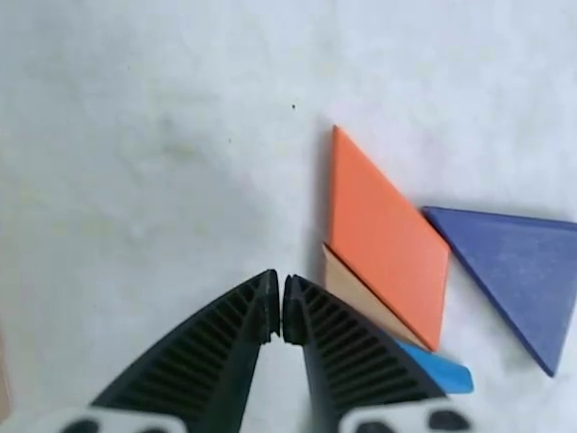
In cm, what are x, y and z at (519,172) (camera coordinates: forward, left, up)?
(12.7, -6.6, 1.3)

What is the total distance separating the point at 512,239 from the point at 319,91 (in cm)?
6.9

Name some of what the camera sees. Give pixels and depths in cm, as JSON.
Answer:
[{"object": "dark blue triangle", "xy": [523, 264], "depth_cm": 12.7}, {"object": "orange parallelogram", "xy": [383, 231], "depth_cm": 12.7}]

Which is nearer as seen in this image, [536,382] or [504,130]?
[504,130]

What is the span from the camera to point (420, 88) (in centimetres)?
12.3

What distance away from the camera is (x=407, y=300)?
132mm

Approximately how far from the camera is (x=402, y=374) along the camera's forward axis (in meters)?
0.09

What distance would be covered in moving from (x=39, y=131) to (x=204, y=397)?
9.5cm

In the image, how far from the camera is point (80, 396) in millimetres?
157

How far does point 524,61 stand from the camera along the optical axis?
0.391 feet

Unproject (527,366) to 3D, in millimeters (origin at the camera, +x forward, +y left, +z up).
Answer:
(144, -78, -49)

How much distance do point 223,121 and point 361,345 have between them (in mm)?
72

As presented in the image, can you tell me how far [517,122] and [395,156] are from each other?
3.4 centimetres

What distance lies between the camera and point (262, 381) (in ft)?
0.50

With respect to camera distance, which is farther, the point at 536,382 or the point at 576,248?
the point at 536,382

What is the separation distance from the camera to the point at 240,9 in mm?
121

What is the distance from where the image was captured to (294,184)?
0.13 metres
